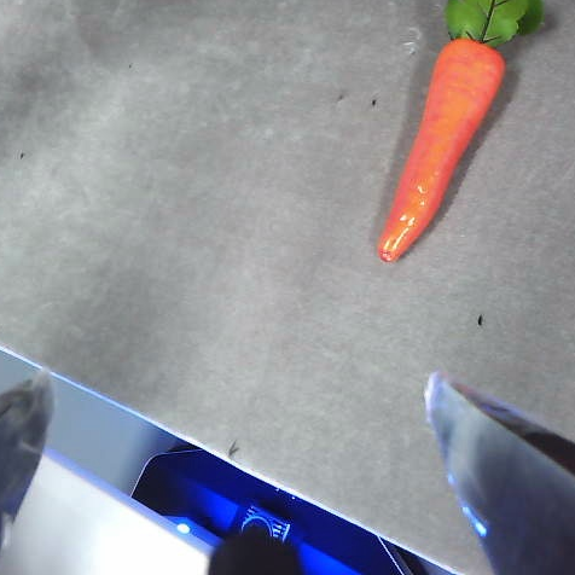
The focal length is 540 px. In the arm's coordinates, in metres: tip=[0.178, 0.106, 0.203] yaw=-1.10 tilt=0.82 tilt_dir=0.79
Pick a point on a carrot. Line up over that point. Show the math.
Carrot: at (468, 74)
Where the gripper would land: (350, 459)
Gap right in the picture ≈ 0.086 m
Gap up in the picture ≈ 0.210 m
Picture right, in the arm's axes = (cos(yaw), sin(yaw)) = (cos(-1.10), sin(-1.10)) = (0.454, -0.891)
Picture up, in the arm's axes = (-sin(yaw), cos(yaw)) = (0.891, 0.454)
Move = gap right × picture right + gap up × picture up = 0.086 × (0.454, -0.891) + 0.210 × (0.891, 0.454) = (0.226, 0.019) m
Target = tip + move = (0.178, 0.106) + (0.226, 0.019) = (0.404, 0.125) m
Distance to move = √(0.226² + 0.019²) = 0.227 m
Already lined up (within 0.02 m)? 0.227 ≥ 0.02, so no
